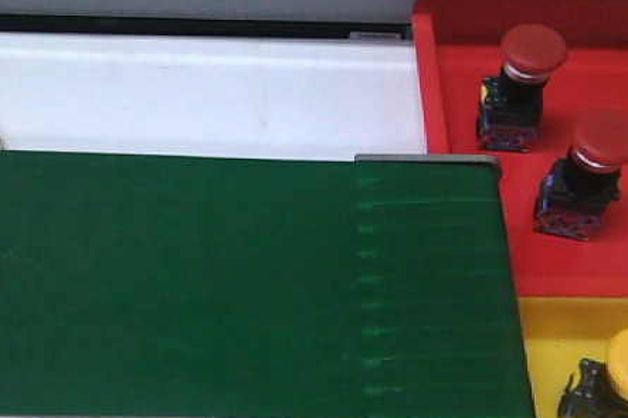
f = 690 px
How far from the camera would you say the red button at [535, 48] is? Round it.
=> That's 40 centimetres.
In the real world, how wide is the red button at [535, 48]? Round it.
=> The red button at [535, 48]: about 4 centimetres.
